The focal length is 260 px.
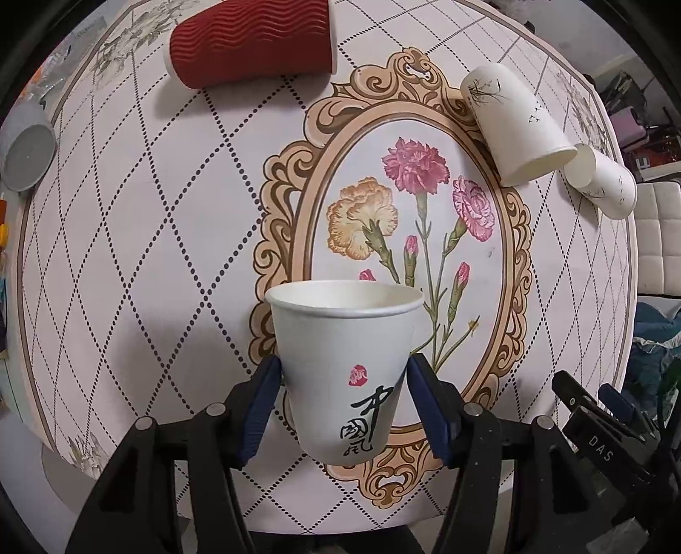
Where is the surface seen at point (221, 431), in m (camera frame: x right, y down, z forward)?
(-0.038, 0.044, 0.066)

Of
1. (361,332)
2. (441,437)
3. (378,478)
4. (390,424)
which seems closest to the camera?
(441,437)

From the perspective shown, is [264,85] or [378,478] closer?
[264,85]

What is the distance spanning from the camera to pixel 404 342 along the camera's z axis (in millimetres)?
101

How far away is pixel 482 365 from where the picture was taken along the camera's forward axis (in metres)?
0.174

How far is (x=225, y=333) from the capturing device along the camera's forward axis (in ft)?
0.485

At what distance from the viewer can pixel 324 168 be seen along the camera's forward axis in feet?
0.496

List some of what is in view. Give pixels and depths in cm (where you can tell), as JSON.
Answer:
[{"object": "white paper cup", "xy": [344, 362], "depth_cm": 9.2}, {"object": "flowered tablecloth", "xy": [170, 264], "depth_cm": 14.1}, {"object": "red ribbed cup", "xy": [250, 40]}, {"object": "grey cup", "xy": [28, 145]}]

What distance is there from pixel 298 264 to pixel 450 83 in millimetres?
203

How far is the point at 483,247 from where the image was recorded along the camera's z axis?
6.67 inches

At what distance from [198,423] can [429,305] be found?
5.75 inches

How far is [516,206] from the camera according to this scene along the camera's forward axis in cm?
17.3

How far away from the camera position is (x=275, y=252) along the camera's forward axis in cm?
15.0

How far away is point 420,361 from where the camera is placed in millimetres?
106

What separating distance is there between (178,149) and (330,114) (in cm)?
10.9

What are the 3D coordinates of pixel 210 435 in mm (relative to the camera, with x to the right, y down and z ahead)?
(-38, 43, 60)

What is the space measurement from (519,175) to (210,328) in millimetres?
233

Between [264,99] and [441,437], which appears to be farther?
[264,99]
